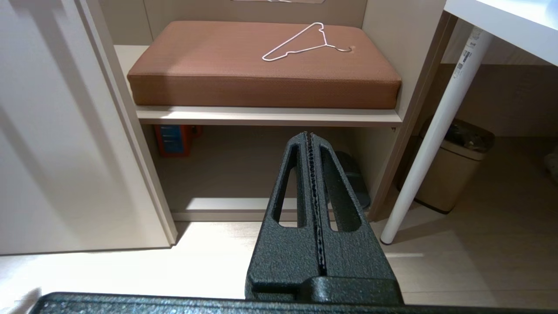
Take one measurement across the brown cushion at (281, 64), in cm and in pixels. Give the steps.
Physical span ≈ 67.1 cm
Edges: (135, 62), (392, 66)
Apparent span = √((392 − 135)² + (66 − 62)²) = 257 px
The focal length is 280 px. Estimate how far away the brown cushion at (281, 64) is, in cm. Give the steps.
Distance = focal length × physical span / apparent span = 280 × 67.1 / 257 = 73.1 cm
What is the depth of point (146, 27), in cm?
102.6
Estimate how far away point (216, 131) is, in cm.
123.7
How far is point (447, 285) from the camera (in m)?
0.808
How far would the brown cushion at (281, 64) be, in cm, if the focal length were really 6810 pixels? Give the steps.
Distance = focal length × physical span / apparent span = 6810 × 67.1 / 257 = 1778.0 cm
